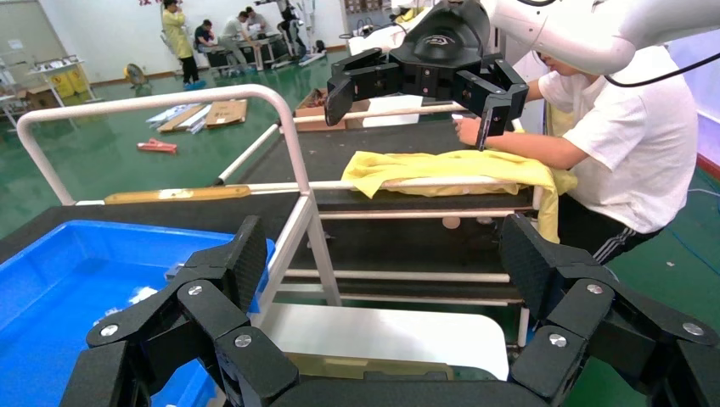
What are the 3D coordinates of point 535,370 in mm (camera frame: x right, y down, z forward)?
(36, 34, 77)

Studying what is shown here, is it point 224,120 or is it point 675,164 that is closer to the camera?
point 675,164

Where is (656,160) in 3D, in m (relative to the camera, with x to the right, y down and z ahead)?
(0.835, -0.134, 1.032)

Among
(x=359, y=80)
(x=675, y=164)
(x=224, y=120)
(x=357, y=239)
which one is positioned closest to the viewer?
(x=359, y=80)

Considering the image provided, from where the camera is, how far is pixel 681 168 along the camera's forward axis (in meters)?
1.04

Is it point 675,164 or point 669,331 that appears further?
point 675,164

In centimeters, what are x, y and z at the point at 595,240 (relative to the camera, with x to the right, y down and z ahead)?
(79.3, 11.0, 123.9)

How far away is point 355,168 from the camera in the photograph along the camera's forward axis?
50.39 inches

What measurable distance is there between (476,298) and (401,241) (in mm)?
378

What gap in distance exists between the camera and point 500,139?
116.9 cm

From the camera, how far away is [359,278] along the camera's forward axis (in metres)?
1.46

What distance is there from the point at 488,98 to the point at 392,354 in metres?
0.57

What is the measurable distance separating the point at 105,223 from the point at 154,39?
283.50 inches

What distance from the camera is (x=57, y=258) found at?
0.57 metres

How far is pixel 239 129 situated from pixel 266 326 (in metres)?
4.83

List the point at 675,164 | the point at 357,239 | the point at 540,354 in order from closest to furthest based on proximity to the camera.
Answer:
the point at 540,354 → the point at 675,164 → the point at 357,239

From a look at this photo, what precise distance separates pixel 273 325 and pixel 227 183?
76.3 cm

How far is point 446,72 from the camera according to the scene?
305 millimetres

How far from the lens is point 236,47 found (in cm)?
609.4

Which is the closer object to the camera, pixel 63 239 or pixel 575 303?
pixel 575 303

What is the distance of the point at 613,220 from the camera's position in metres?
1.19

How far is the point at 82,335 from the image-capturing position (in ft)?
1.60
